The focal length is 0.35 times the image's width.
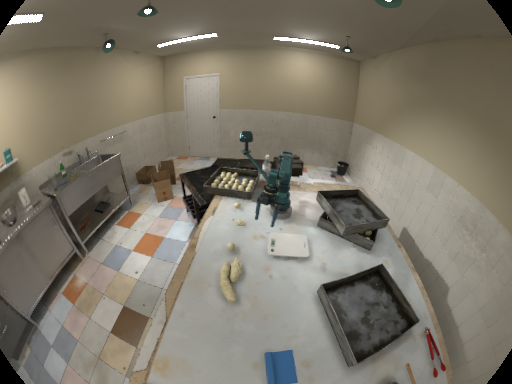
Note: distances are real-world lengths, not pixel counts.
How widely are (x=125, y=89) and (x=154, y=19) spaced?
1.64m

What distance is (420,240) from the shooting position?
1.43 m

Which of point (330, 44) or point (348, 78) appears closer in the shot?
point (330, 44)

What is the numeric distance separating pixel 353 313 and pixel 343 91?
409.2 cm

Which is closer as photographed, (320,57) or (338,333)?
(338,333)

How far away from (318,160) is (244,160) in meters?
2.32

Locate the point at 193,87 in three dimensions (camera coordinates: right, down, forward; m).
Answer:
(-1.445, -2.415, 3.530)

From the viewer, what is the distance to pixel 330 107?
3.46 metres

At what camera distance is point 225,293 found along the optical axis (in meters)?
0.66

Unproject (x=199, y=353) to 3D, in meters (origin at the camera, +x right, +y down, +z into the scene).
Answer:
(-0.203, 0.579, 0.443)

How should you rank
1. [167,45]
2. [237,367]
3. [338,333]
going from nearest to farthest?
[237,367], [338,333], [167,45]

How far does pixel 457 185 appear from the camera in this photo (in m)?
0.95

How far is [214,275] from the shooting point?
2.514ft

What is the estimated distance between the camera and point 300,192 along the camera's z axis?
1460mm

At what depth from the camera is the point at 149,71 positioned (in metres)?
2.86

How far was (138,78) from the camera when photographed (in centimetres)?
261.4

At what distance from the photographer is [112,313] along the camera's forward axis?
1.02m

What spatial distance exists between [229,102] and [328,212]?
351.7 centimetres

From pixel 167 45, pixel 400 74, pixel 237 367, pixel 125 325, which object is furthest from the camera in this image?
pixel 167 45

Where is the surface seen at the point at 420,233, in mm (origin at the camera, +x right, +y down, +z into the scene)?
(1915, 483, 1449)

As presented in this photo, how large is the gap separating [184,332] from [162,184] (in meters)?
2.39

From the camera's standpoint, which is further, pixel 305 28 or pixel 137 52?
pixel 137 52

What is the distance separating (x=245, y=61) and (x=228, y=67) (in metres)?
0.39
